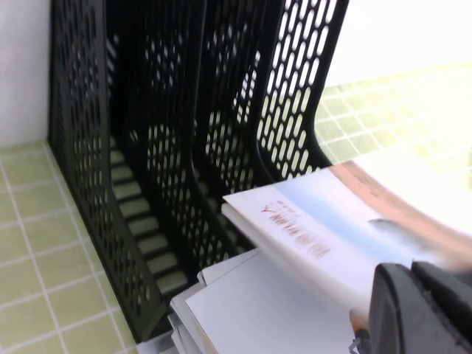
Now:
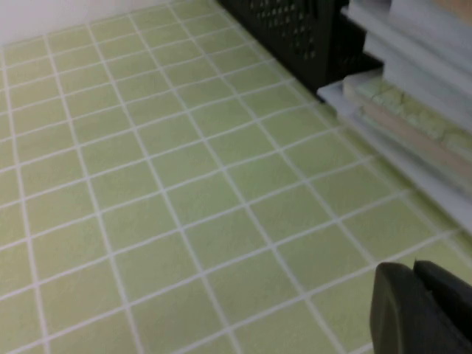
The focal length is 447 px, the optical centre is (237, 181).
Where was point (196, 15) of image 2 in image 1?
[30, 181]
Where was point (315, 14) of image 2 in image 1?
[145, 299]
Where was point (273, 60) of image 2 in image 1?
[102, 273]
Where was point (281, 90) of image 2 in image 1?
[104, 325]
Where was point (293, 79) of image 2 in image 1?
[117, 308]
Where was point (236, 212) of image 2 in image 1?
out of view
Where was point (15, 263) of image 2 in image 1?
out of view
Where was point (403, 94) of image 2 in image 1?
out of view
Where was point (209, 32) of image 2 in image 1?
[41, 215]
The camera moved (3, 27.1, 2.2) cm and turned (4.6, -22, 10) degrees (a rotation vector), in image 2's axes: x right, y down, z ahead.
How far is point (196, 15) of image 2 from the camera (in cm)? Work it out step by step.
In image 1: (30, 181)
Lens distortion: small
Corrected for the turn = (30, 181) rotated by (-4.6, 22, -10) degrees = (219, 234)
Parallax in y = 234 − 15 = 219 px
Pixels from centre = 234 − 181 = 53 px
Depth = (focal length × move down − pixels from centre × move ahead) / parallax = (447 × 27.1 − 53 × 2.2) / 219 = (12113.7 − 116.6) / 219 = 11997.1 / 219 = 54.8 cm
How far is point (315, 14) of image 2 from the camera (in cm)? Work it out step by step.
In image 1: (145, 299)
Lens distortion: small
Corrected for the turn = (145, 299) rotated by (-4.6, 22, -10) degrees = (344, 339)
Parallax in y = 339 − 14 = 325 px
Pixels from centre = 339 − 181 = 158 px
Depth = (focal length × move down − pixels from centre × move ahead) / parallax = (447 × 27.1 − 158 × 2.2) / 325 = (12113.7 − 347.6) / 325 = 11766.1 / 325 = 36.2 cm
